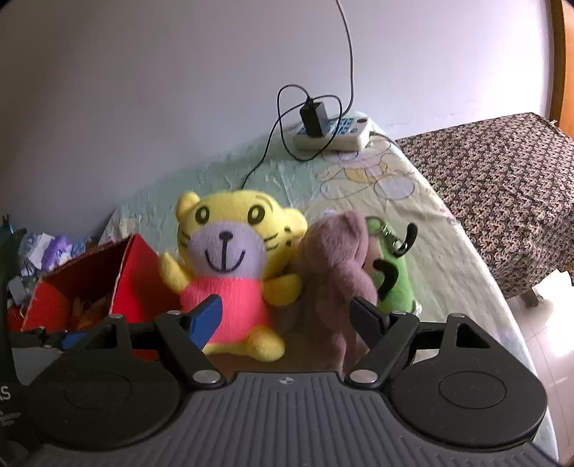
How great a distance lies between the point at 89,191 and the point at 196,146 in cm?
38.7

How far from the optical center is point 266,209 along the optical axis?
0.244m

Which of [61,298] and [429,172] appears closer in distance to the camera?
[61,298]

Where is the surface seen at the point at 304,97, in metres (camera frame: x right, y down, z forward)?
(0.041, -0.326, 0.582)

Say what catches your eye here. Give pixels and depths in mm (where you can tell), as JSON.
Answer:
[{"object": "floor", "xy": [538, 323]}, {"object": "brown patterned cover", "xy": [502, 193], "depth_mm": 451}, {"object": "green plush", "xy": [390, 281], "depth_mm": 221}, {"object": "bear", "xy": [341, 266], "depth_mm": 213}, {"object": "tiger", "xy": [225, 266], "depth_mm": 229}, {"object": "red box", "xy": [133, 281], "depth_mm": 272}]

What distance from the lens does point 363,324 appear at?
0.106 meters

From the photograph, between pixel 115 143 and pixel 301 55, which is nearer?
pixel 301 55

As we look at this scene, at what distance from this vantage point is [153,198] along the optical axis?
2.093 feet

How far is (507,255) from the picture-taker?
366 millimetres

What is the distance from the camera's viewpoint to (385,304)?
0.221m

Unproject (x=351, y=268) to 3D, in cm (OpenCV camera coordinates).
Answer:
(5.1, 2.8, 20.9)

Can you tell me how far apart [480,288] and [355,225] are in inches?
7.02

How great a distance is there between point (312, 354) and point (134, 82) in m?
0.660

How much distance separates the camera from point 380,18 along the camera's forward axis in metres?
0.447

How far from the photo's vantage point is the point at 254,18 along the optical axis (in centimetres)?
43.5

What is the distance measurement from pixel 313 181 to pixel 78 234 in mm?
848

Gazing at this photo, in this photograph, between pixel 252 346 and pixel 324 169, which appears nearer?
pixel 252 346

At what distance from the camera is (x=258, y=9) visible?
421 mm
